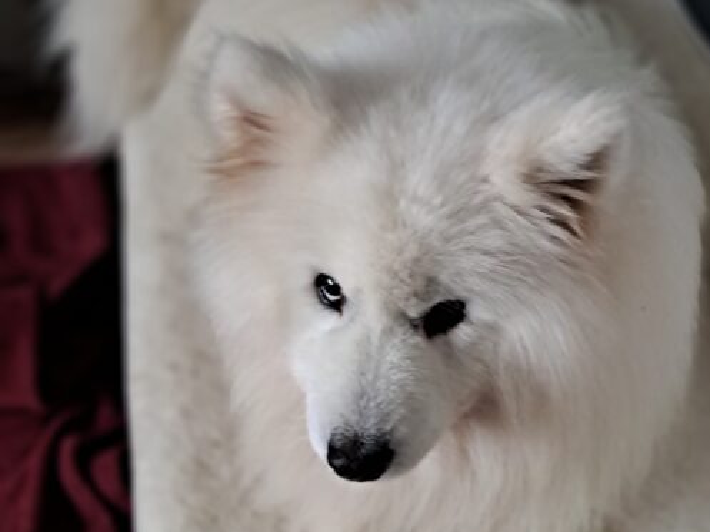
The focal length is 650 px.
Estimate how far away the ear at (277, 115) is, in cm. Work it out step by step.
Endpoints: (237, 36), (237, 178)
True size ≈ 9.7 cm
Size in the image = 178 − 36 = 142 px
Depth = focal length × true size / size in the image = 650 × 9.7 / 142 = 44.4 cm
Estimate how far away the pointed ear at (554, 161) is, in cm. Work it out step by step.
Endpoints: (556, 99), (556, 247)
True size ≈ 9.9 cm
Size in the image = 247 − 99 = 148 px
Depth = focal length × true size / size in the image = 650 × 9.9 / 148 = 43.5 cm
